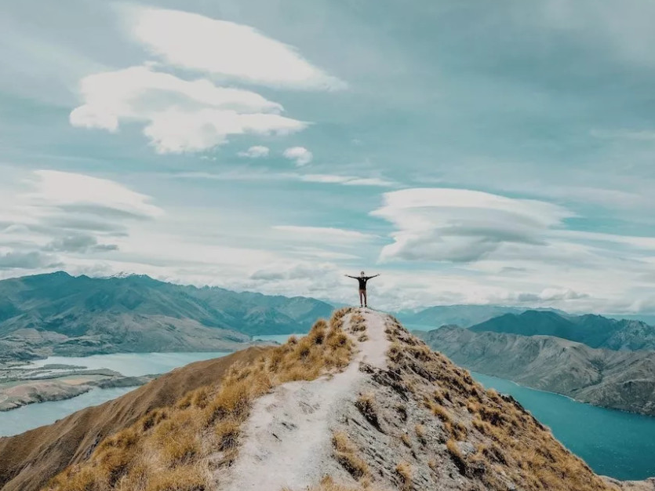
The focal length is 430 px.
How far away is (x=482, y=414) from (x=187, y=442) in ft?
98.8

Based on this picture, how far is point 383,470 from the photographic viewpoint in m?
20.0

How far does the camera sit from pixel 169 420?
26.5 metres

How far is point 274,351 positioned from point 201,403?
12.4m

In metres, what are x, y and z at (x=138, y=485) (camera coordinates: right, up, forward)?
(-7.64, -9.78, 16.84)

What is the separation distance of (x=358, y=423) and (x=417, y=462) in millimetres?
3844

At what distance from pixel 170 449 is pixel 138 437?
35.2 ft

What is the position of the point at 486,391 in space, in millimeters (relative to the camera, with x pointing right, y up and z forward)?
(18088, -16954, 49756)

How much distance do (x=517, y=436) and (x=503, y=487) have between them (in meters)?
14.3

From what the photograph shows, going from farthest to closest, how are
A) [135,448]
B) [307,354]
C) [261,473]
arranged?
[307,354] > [135,448] > [261,473]

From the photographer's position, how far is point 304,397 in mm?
24632

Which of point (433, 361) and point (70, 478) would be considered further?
point (433, 361)

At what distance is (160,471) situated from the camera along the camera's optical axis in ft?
54.0

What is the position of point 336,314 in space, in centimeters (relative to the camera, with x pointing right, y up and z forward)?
(111, -889, 5288)

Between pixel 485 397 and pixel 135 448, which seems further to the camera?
pixel 485 397

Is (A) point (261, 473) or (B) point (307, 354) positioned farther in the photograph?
(B) point (307, 354)

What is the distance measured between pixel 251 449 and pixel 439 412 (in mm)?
18827

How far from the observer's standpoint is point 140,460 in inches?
810

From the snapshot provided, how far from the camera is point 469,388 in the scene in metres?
44.6

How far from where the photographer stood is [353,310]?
54.0m

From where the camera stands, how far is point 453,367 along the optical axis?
162ft

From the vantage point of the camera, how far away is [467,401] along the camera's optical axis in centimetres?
4033

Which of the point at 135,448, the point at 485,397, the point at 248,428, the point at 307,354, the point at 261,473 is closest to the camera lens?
the point at 261,473
